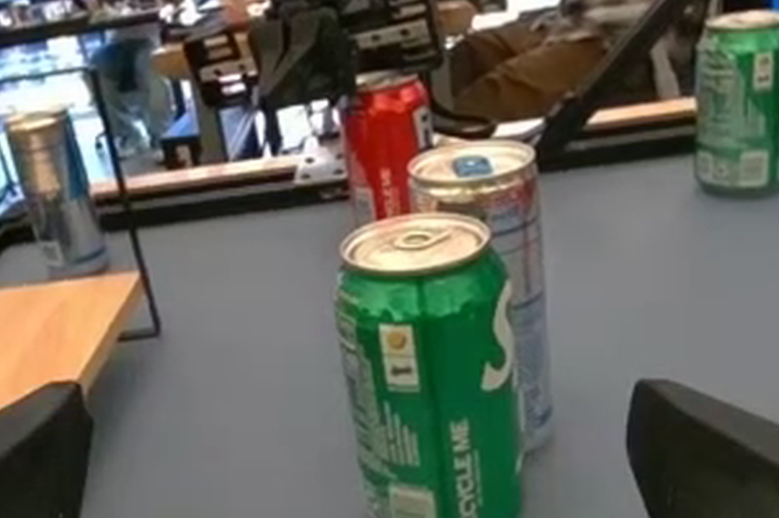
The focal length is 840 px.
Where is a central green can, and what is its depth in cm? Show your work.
Location: (429, 387)
Opposite edges: (348, 389), (519, 372)
Span in the image = √((519 − 348)² + (389 − 372)²) = 172 px
Physical span ≈ 6.4 cm
Depth = focal length × physical span ÷ span in the image = 840 × 6.4 ÷ 172 = 31.3 cm
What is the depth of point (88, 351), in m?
0.455
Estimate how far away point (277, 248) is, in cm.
68.0
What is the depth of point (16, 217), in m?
0.813
